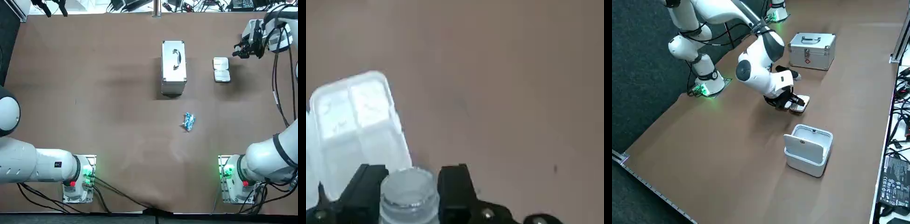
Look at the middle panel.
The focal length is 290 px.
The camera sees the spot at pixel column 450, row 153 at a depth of 27.2 cm.
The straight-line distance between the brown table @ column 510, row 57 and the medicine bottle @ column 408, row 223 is 24.7 cm.
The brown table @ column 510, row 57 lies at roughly 32.4 cm from the camera.
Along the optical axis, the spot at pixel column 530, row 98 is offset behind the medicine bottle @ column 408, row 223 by 19.1 cm.
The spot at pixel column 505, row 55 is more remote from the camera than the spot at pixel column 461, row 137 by 4.4 cm.
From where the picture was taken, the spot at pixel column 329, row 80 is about 27.9 cm away.
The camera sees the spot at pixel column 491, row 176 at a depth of 27.1 cm.
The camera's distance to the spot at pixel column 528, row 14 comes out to 35.2 cm.
